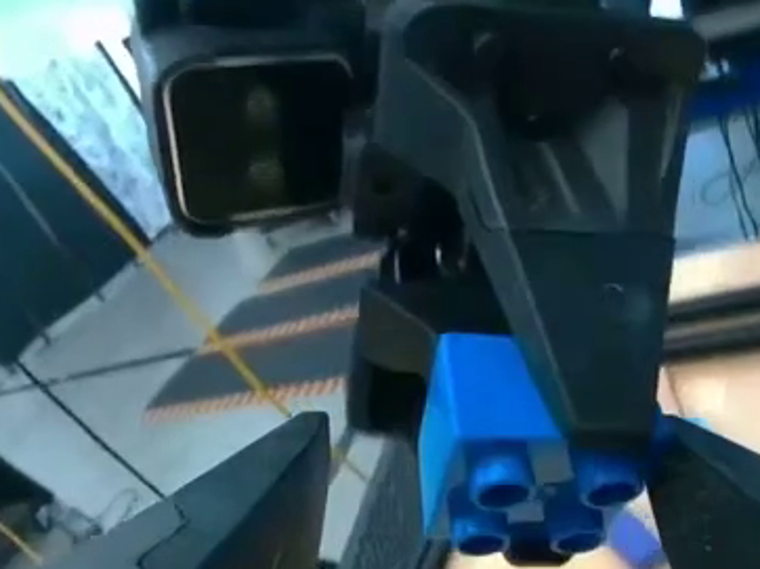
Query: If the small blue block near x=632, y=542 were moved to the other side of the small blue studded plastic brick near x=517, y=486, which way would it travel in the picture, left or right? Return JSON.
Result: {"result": "left"}
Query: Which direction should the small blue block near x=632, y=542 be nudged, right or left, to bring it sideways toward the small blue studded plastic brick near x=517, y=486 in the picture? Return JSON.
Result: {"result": "left"}
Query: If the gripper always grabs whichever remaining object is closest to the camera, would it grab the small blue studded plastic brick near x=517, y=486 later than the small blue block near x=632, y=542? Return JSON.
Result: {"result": "no"}
